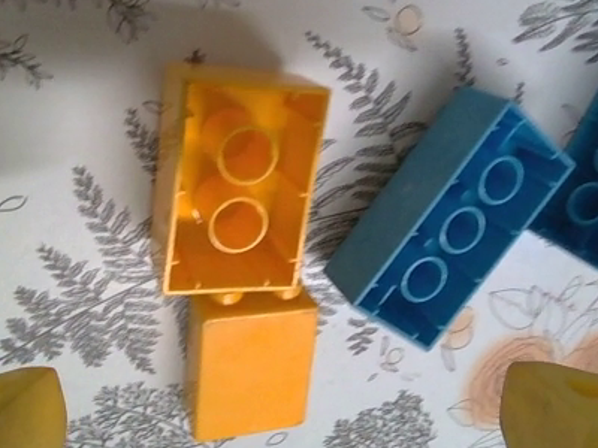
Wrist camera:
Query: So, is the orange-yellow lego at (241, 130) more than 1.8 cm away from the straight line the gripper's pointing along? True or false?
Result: true
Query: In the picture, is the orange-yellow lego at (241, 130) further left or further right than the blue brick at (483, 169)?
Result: left
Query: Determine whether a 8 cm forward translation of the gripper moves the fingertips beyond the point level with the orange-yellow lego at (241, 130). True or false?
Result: true
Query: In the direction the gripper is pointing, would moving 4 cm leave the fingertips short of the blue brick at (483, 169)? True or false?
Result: true
